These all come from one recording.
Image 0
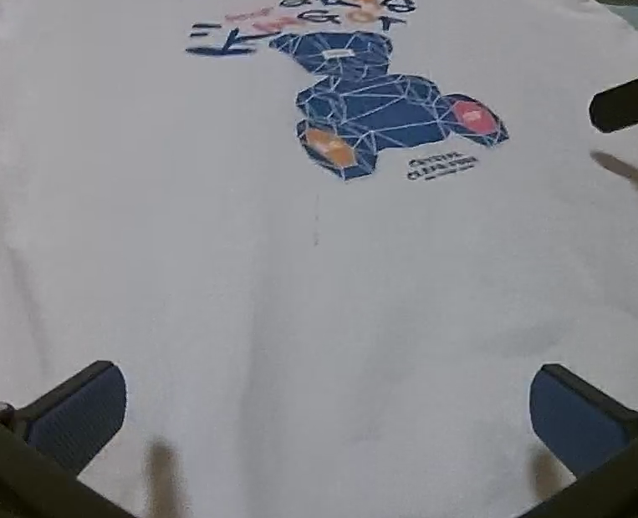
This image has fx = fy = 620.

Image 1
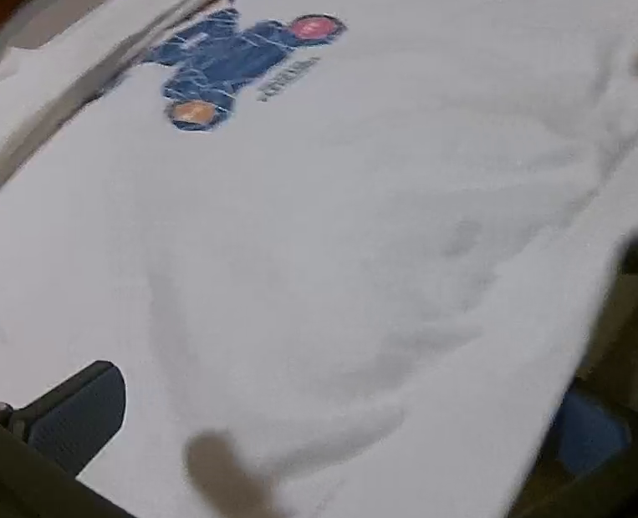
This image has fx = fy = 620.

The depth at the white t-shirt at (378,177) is twenty-two centimetres.
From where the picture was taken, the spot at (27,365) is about twenty-two centimetres away.
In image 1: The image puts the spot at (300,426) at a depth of seventeen centimetres.
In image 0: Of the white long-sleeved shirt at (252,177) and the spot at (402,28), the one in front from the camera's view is the white long-sleeved shirt at (252,177).
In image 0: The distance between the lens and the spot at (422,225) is twenty-four centimetres.
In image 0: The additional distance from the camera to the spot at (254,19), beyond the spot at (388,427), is seventeen centimetres.
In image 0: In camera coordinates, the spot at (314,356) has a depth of twenty centimetres.
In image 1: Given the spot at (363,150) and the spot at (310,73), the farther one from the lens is the spot at (310,73).
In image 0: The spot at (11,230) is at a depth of twenty-three centimetres.
